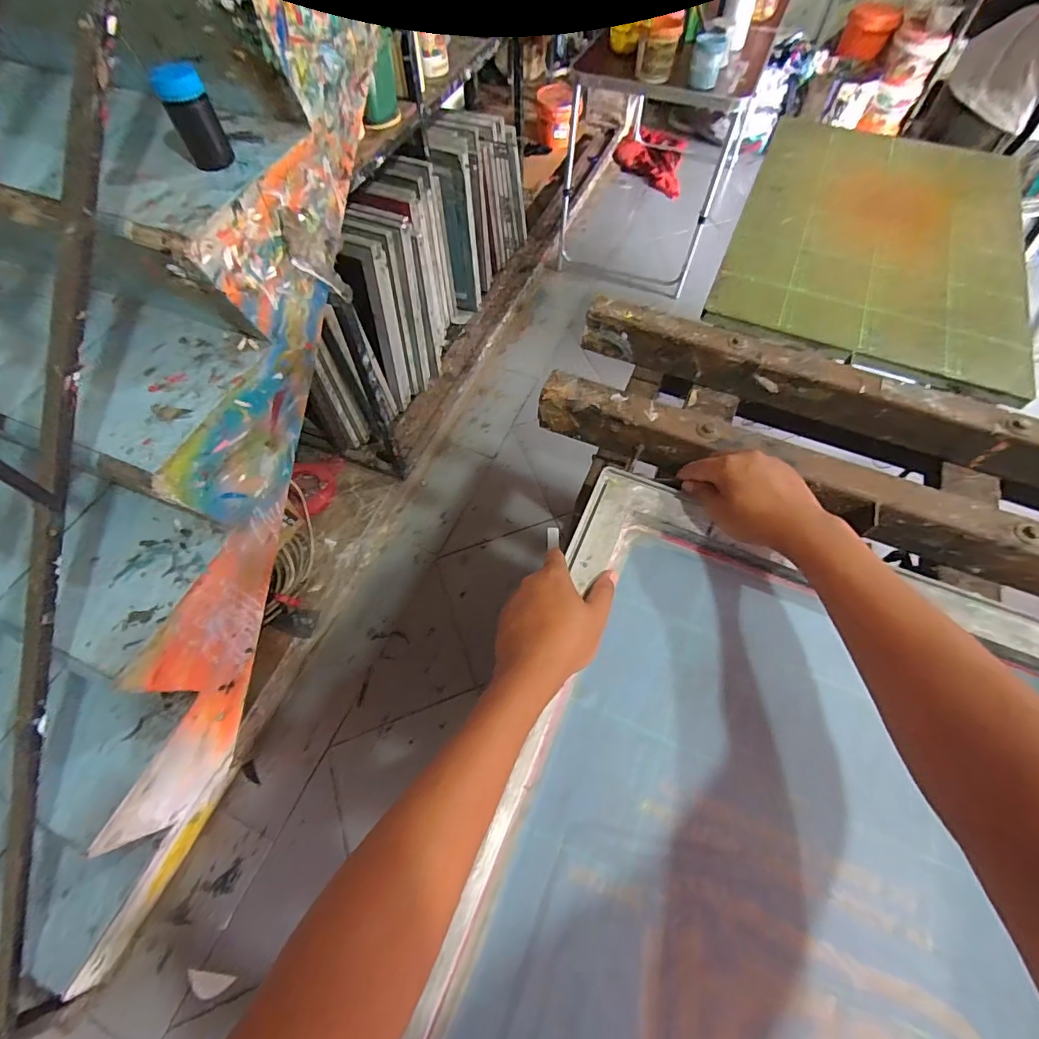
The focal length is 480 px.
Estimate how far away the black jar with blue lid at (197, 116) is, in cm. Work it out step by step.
Edges: (164, 63), (225, 168)
Physical size ≈ 17.7 cm
Size in the image = √((225 - 164)² + (168 - 63)²) = 121 px
Depth = focal length × physical size / size in the image = 480 × 17.7 / 121 = 70.2 cm
